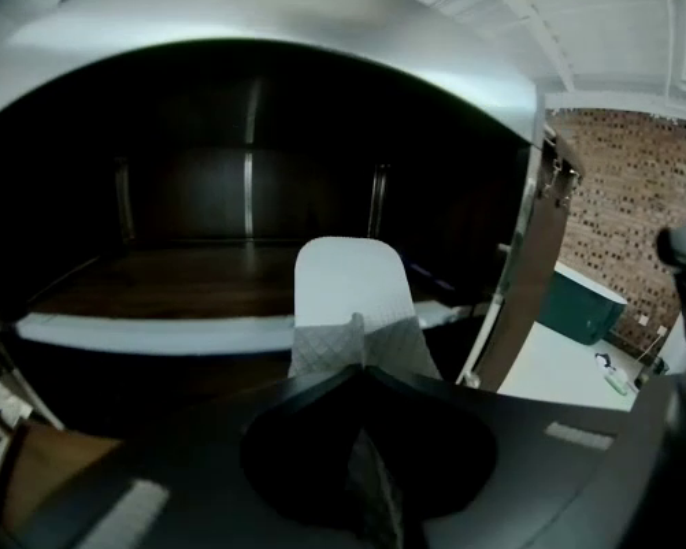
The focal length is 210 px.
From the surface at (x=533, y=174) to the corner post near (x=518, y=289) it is 25 cm.
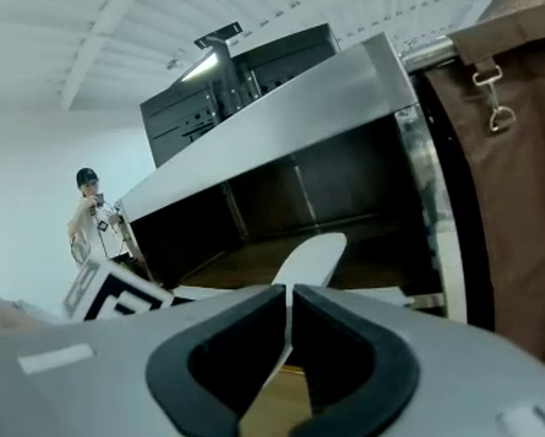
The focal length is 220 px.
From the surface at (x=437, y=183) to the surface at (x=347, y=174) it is 48 cm.
